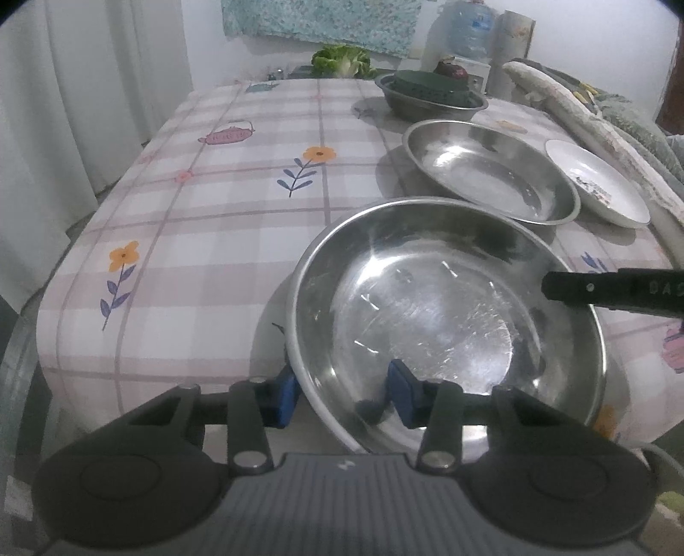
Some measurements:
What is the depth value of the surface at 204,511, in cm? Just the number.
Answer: 4.3
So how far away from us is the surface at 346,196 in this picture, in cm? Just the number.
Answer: 27.5
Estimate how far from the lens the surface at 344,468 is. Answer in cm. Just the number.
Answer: 5.9
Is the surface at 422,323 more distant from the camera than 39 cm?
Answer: No
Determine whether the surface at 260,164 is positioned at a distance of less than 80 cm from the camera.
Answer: Yes
